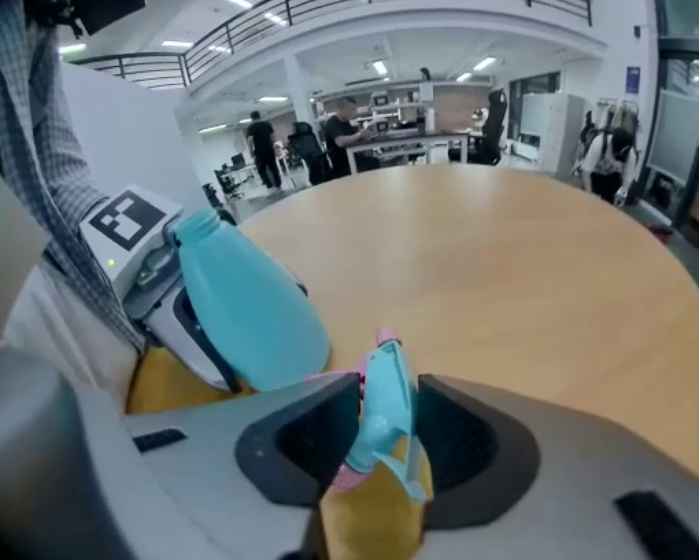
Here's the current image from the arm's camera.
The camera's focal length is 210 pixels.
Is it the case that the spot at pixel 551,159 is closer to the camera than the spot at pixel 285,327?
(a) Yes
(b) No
(b)
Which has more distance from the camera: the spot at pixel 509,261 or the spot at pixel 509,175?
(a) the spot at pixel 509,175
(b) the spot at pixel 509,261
(a)
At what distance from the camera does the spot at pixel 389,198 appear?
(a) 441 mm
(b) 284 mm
(a)
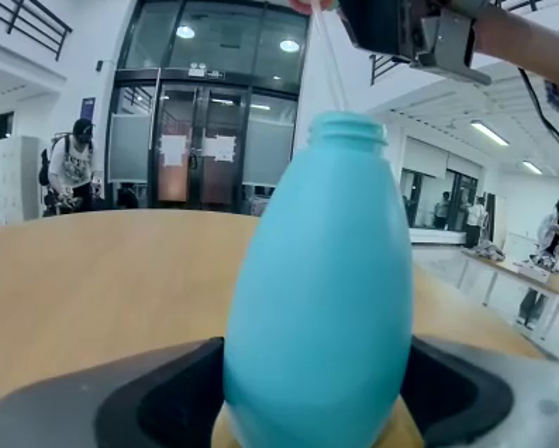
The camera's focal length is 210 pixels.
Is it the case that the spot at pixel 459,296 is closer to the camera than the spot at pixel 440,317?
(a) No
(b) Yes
(a)
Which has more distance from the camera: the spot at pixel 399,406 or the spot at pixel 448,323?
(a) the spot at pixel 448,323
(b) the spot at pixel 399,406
(a)
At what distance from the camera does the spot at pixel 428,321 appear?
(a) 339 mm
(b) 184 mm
(b)
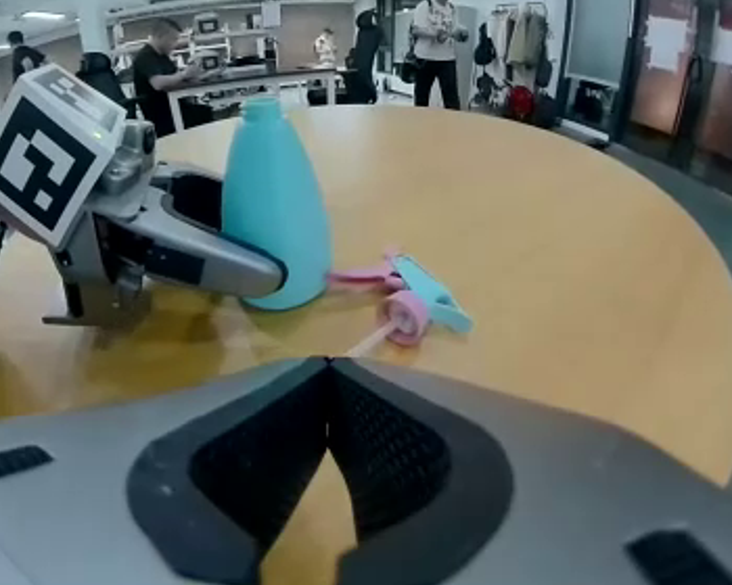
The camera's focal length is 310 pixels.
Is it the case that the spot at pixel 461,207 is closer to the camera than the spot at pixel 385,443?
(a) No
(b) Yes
(a)
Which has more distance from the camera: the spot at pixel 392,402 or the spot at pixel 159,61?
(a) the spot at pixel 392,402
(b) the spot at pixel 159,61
(b)
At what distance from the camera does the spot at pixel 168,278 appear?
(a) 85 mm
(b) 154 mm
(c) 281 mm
(b)
